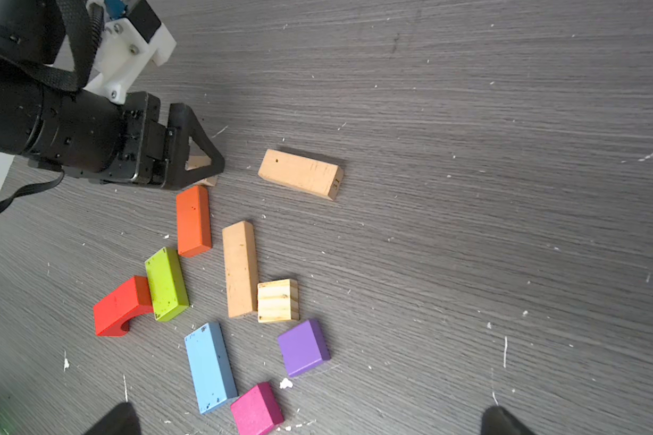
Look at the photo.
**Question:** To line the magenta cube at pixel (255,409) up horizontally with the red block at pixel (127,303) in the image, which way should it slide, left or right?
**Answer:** left

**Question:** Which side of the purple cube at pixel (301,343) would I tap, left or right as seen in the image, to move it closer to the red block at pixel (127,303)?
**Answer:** right

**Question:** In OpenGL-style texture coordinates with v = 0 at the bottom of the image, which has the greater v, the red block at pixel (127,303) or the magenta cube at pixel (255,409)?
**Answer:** the red block

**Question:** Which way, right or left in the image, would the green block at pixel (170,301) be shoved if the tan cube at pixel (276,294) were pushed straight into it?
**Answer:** left

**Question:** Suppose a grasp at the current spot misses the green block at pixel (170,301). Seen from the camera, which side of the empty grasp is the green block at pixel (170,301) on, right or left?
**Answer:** left

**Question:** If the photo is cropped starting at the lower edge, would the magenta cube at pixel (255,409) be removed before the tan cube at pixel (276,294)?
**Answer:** yes

